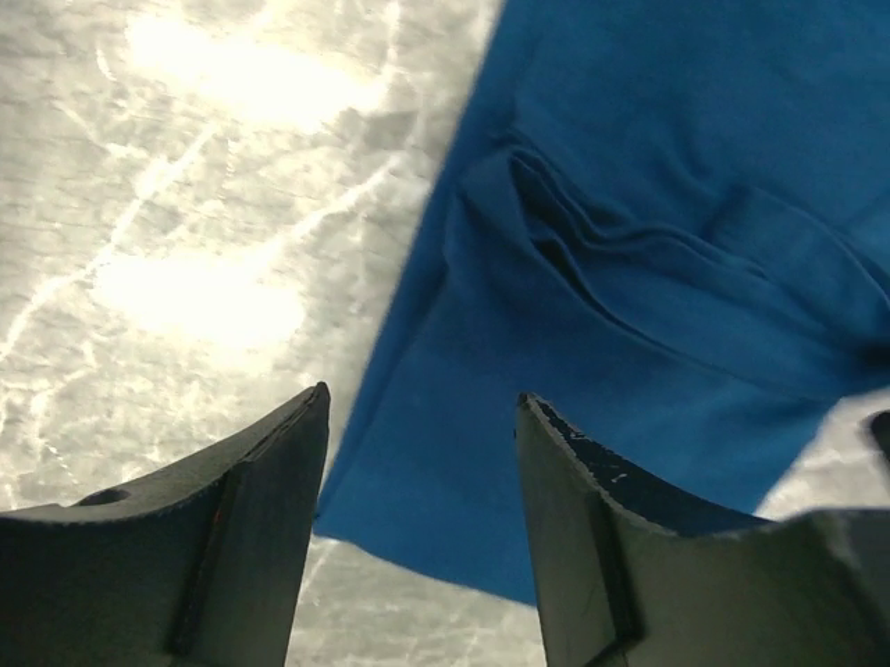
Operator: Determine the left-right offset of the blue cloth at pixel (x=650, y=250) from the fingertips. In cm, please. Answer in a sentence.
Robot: With respect to the gripper tips, the lateral displacement of the blue cloth at pixel (x=650, y=250) is 9.0 cm right.
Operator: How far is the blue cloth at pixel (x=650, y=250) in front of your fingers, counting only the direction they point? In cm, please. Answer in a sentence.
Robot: Ignoring sideways offset, the blue cloth at pixel (x=650, y=250) is ahead of the fingertips along the approach axis by 9.0 cm.
